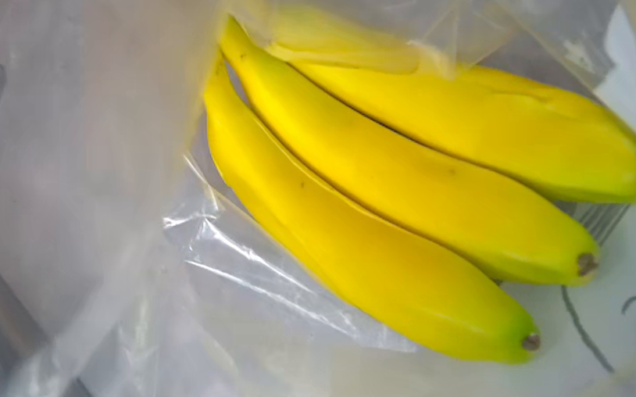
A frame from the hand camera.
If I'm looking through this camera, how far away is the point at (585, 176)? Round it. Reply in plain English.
I'd estimate 19 cm.
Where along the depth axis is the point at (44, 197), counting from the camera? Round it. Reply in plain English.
Roughly 35 cm.
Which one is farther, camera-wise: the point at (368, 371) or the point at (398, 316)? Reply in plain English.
My answer is the point at (368, 371).
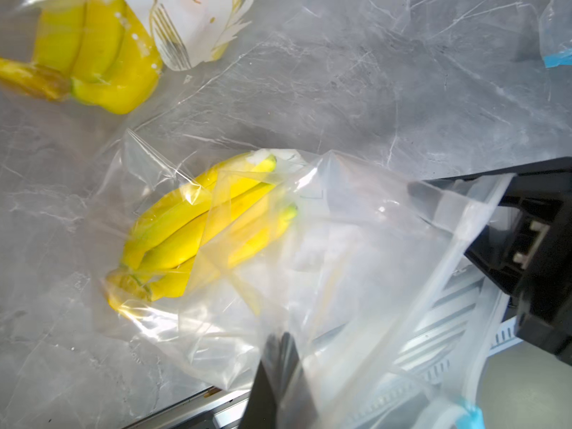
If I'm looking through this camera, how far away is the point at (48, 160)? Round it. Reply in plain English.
I'd estimate 24 cm.
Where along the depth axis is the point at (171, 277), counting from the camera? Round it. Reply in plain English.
Roughly 23 cm.
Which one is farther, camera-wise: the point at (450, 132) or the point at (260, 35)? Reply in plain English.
My answer is the point at (450, 132).
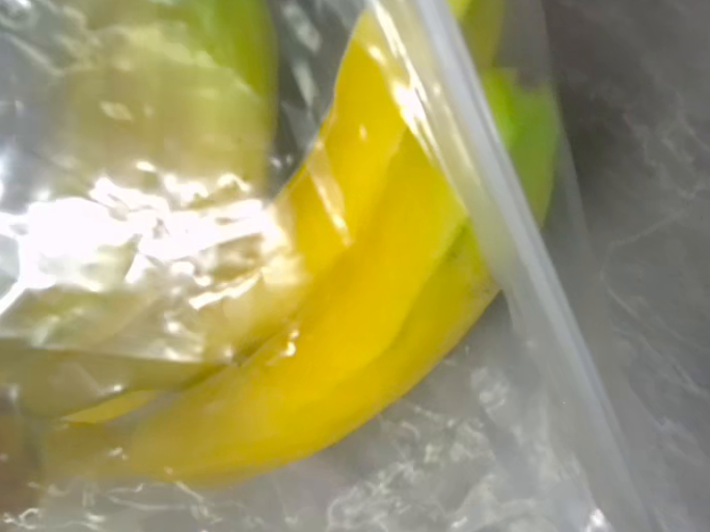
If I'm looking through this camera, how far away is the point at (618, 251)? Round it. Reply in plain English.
I'd estimate 15 cm.
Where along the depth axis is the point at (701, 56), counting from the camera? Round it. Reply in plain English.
Roughly 14 cm.
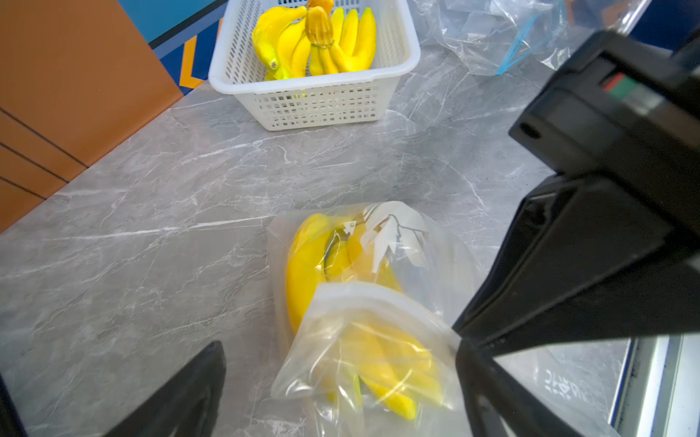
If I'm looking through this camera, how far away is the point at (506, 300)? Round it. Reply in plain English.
I'd estimate 9 cm.
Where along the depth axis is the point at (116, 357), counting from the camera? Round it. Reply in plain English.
Roughly 27 cm.
